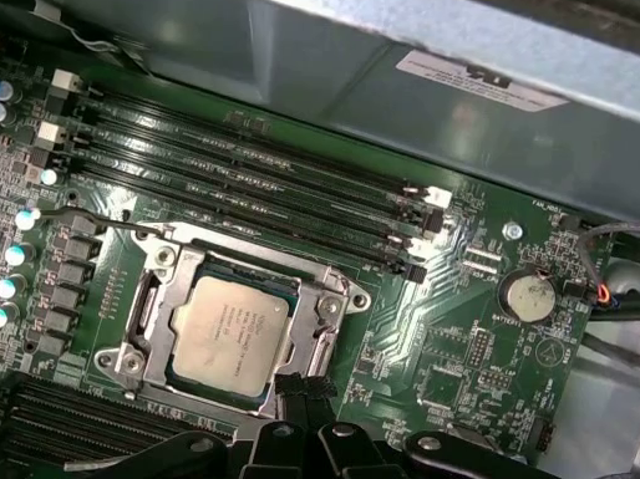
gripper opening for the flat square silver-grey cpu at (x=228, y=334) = 4.5 centimeters
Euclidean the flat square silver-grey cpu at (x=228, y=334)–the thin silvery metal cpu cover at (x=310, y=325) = 3.3 centimeters
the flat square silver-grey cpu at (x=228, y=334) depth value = 19.7 centimeters
